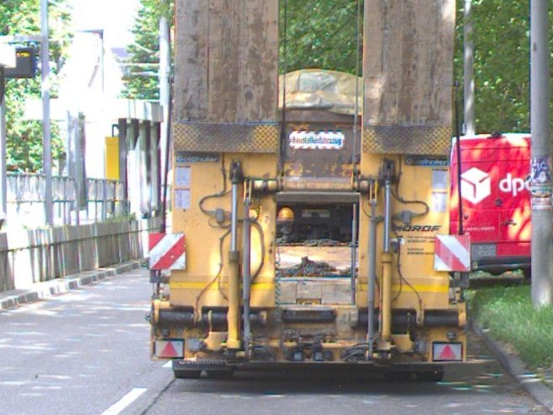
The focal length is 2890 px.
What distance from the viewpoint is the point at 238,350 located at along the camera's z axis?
74.4 ft

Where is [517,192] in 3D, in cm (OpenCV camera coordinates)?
(405, -25, 4848)

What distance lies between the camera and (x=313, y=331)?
74.7 ft

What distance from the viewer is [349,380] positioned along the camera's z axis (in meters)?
24.7

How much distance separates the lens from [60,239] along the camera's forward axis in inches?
1807

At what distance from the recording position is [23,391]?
22.8 metres

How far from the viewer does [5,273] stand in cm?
3958

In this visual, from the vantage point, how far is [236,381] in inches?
963

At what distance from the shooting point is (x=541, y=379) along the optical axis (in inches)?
988

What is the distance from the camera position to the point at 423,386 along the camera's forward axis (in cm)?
2433
